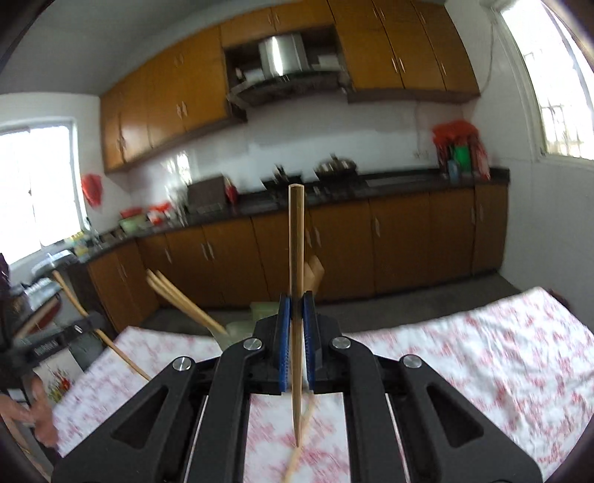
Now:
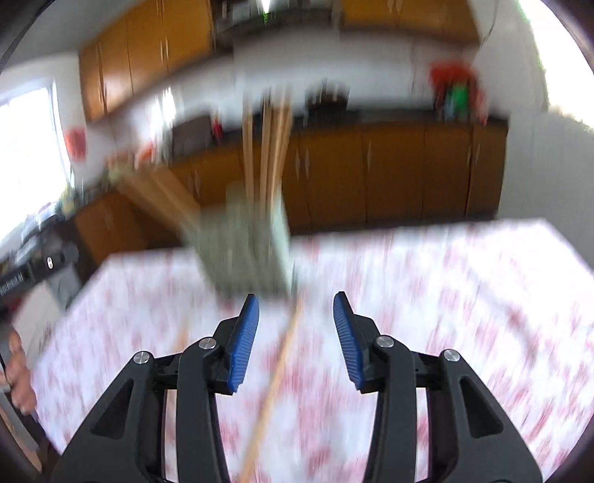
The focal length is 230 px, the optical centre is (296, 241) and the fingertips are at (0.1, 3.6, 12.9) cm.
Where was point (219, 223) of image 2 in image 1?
[245, 328]
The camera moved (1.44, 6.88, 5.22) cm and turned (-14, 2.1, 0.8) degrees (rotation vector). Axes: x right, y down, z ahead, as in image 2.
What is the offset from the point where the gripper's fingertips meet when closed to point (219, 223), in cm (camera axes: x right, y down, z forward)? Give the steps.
Same point in image 1: (245, 328)
Lens distortion: too large to triangulate
Estimated depth ≈ 23.8 cm
Right of the camera ≈ -8.3 cm
Down from the camera ≈ -1.9 cm
From the fingertips = (right, down, depth) − fingertips = (-8.3, -1.9, 23.8) − (0.1, 3.6, 12.9) = (-8.4, -5.5, 10.9) cm
Between the fingers? no
